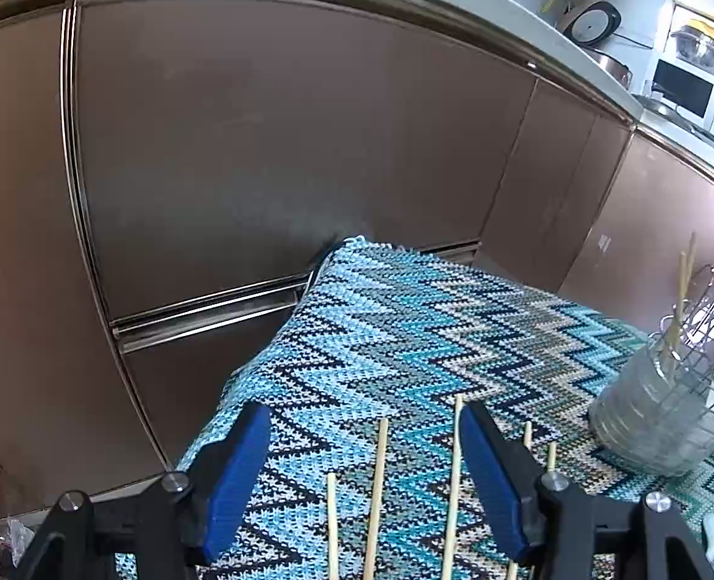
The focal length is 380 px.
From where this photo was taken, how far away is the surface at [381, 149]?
Looks like 39.8 cm.
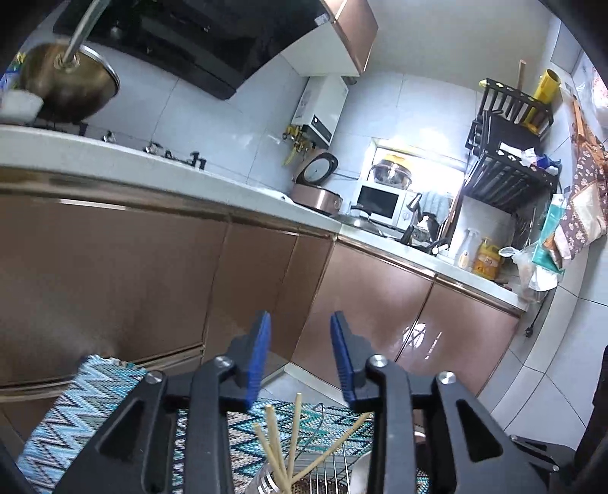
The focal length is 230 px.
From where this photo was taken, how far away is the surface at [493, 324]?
Looks like 66.3 cm.
